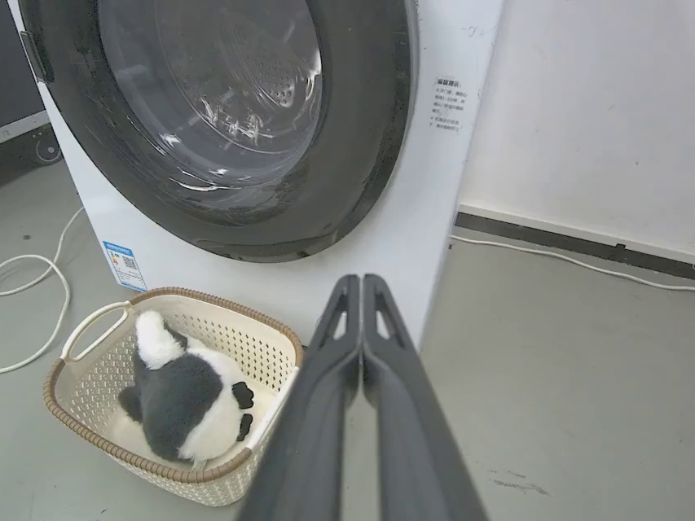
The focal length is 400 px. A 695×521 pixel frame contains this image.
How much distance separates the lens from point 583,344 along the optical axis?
30.63 inches

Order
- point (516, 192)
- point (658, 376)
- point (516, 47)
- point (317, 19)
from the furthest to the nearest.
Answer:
point (516, 192)
point (516, 47)
point (658, 376)
point (317, 19)

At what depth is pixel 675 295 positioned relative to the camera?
896mm

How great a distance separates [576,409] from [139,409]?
0.701 metres

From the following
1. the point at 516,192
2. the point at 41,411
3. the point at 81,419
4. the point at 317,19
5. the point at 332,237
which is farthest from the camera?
the point at 516,192

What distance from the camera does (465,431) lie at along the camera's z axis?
0.631m

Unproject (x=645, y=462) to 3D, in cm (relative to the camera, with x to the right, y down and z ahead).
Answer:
(45.9, 31.2, 59.5)

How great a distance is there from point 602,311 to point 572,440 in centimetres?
34.9

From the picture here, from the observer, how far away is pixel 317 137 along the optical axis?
42.2cm

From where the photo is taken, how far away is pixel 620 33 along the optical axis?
28.43 inches

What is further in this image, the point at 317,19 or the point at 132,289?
the point at 132,289

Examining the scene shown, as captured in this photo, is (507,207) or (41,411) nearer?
(41,411)

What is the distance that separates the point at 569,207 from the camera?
0.945 metres

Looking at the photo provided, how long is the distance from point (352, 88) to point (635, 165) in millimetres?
773

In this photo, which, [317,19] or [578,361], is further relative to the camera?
[578,361]

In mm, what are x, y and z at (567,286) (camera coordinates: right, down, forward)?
(505, 58, 914)

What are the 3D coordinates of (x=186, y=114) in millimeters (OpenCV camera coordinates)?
(-229, -209, 572)

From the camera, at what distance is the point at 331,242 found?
0.479 m

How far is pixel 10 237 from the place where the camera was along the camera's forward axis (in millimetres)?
985

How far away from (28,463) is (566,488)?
0.779 metres

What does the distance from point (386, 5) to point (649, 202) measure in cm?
84.8

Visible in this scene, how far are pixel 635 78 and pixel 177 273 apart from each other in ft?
3.072

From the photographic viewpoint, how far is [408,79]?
1.121 feet
